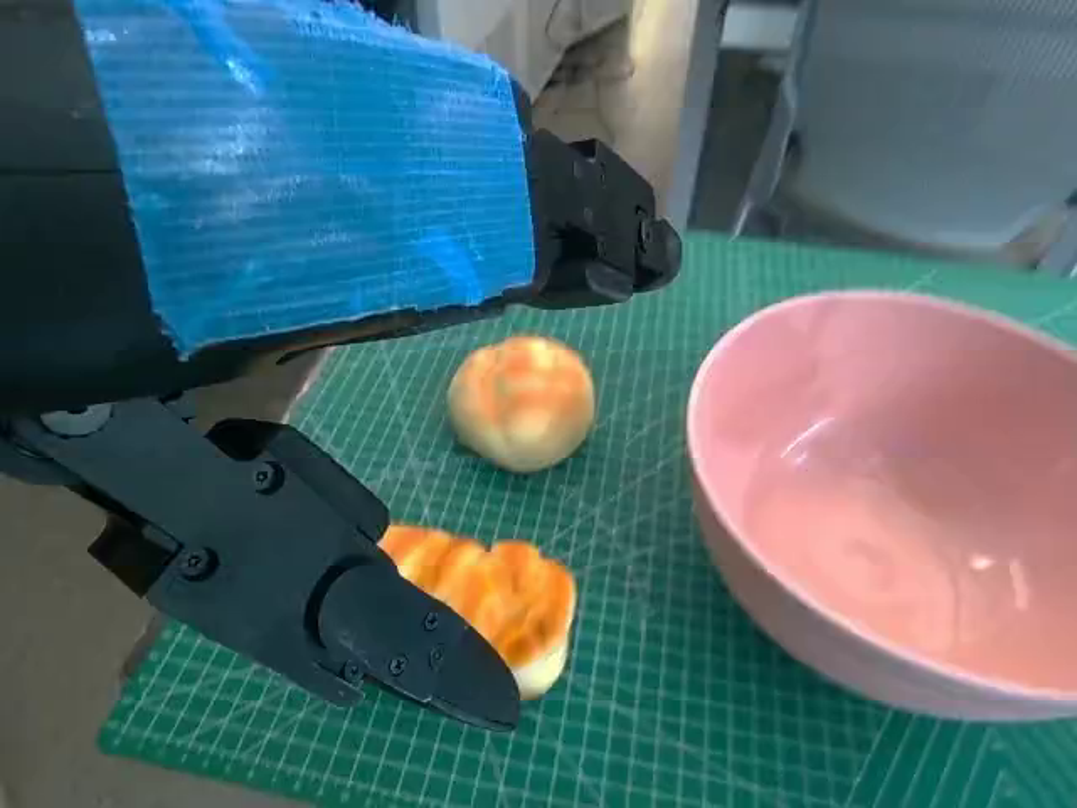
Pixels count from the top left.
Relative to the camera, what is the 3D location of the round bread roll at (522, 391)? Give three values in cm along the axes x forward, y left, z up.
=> 33.5, 0.7, 0.8
